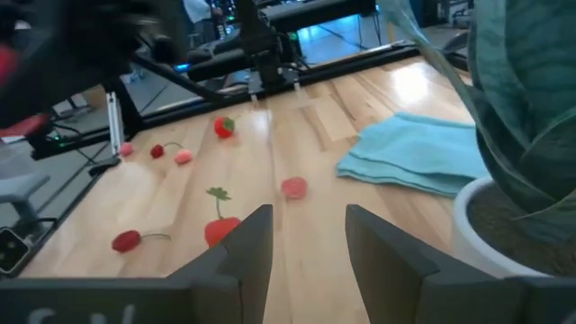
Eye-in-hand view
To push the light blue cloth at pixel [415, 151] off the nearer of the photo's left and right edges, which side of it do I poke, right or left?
left
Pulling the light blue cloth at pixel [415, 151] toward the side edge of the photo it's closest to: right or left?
right
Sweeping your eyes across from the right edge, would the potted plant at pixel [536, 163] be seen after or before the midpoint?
before
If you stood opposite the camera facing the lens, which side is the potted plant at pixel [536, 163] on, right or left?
left
